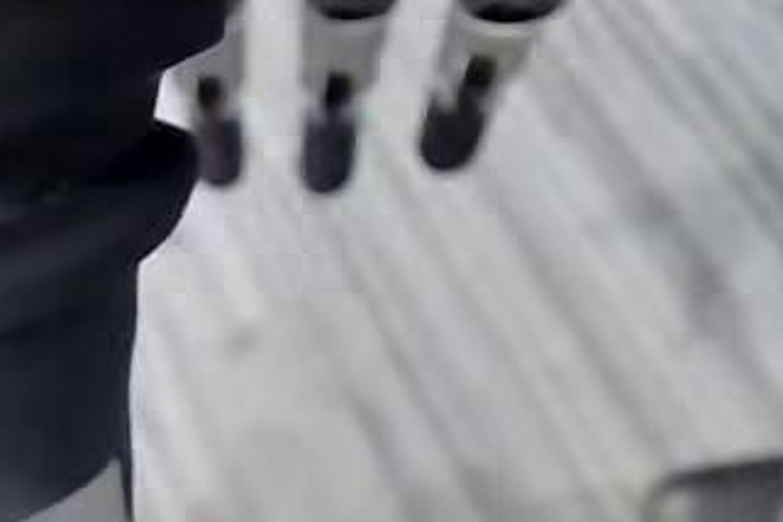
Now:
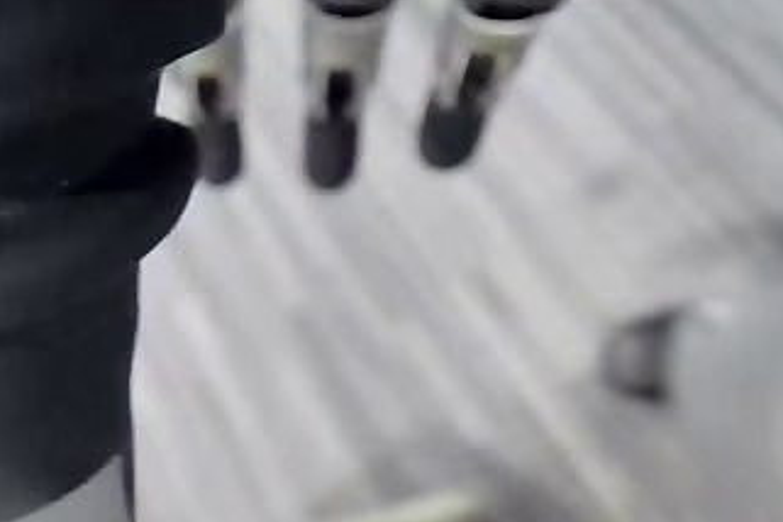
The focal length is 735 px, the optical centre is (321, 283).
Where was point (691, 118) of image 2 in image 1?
[347, 321]
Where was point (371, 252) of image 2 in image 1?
hidden
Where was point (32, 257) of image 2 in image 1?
on the gripper
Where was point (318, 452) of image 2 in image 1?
out of view
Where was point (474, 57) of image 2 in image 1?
on the gripper
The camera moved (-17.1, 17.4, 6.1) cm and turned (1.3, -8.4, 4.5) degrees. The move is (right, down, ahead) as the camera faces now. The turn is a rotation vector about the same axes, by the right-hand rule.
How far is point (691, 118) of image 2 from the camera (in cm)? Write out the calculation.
In image 1: (347, 321)
Lens distortion: small
With the camera's turn undone = (347, 321) rotated by (-1.3, 8.4, -4.5) degrees = (460, 332)
Parallax in x = 460 - 691 = -231 px
Pixels from centre = 460 - 321 = 139 px
Depth = (focal length * move right - pixels from centre * move ahead) / parallax = (735 * (-17.1) - 139 * 6.1) / (-231) = (-12568.5 - 847.9) / (-231) = -13416.4 / (-231) = 58.1 cm
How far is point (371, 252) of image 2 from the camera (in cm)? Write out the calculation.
In image 1: hidden, so can't triangulate
Depth: about 66.3 cm
